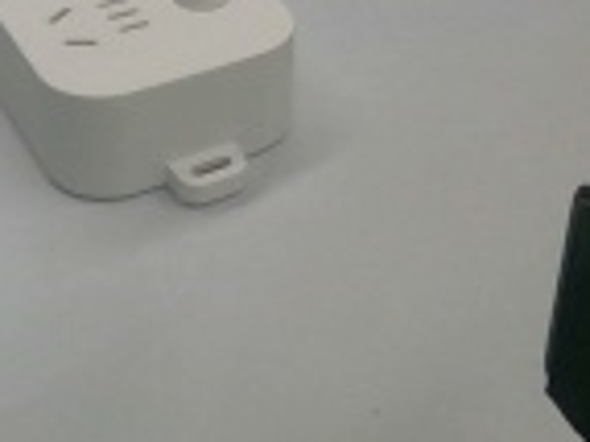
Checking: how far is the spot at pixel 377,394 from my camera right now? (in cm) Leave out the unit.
19.0
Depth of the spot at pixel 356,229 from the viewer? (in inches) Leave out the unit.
8.9
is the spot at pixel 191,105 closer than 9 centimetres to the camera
no
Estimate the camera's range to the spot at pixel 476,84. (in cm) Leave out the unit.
27.8
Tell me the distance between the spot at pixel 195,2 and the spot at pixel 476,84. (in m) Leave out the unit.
0.093
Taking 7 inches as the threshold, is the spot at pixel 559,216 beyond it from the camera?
yes
